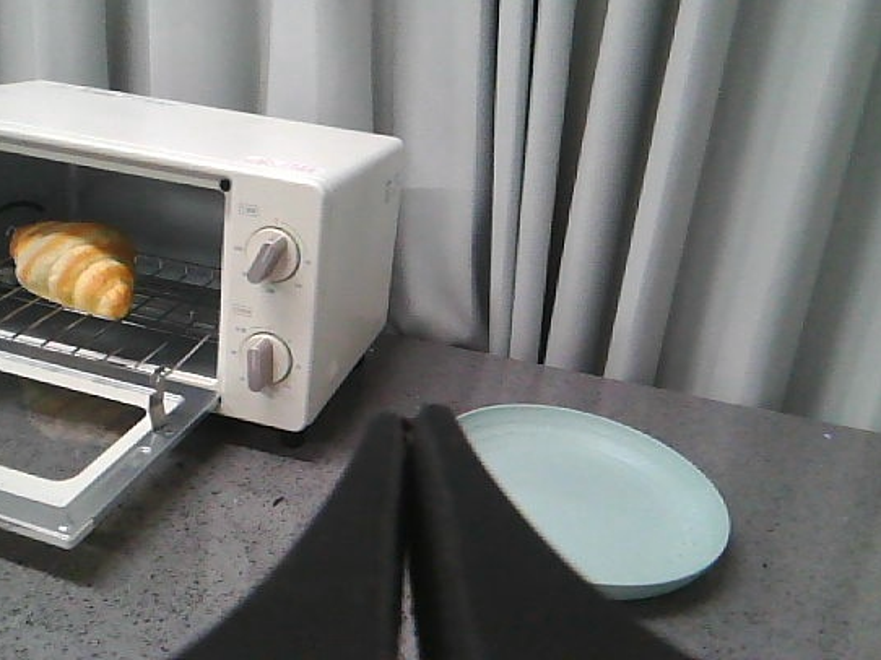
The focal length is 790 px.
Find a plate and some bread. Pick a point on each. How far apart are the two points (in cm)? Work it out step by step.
Plate: pixel (624, 509), depth ≈ 55.0 cm
Bread: pixel (75, 265), depth ≈ 57.8 cm
Gap across the image ≈ 42.4 cm
Depth gap = 57.8 − 55.0 = 2.8 cm
Total distance = √(gap across the image² + depth gap²) = √(42.4² + 2.8²) = 42.5 cm
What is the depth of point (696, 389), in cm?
78.3
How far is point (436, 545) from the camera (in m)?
0.080
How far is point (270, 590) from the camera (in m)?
0.071
